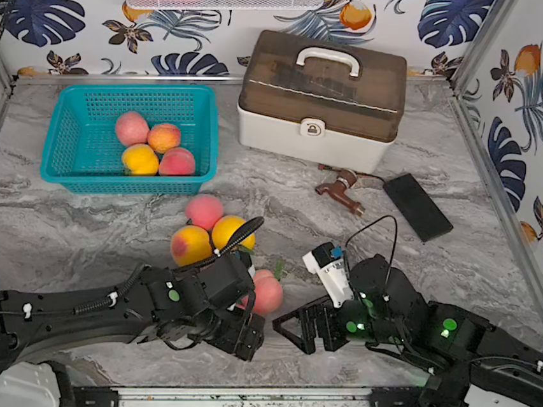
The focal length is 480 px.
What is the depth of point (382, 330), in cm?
65.0
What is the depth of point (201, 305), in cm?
62.0
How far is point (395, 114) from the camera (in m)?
0.916
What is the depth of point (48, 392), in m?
0.623
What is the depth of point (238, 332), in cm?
70.3
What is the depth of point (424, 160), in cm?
108.3
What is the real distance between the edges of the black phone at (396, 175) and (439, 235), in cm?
14.5
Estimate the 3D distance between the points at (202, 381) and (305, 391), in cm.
17.1
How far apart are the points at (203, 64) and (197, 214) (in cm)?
47.0
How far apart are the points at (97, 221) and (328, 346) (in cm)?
51.8
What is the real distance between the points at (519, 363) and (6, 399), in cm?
58.5
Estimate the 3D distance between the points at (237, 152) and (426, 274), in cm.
45.8
